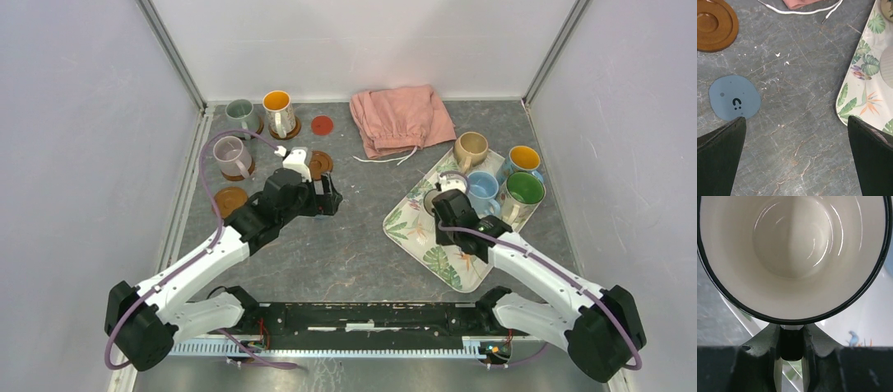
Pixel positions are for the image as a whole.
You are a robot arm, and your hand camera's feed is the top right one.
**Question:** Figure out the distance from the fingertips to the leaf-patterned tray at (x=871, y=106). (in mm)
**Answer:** Approximately 320 millimeters.

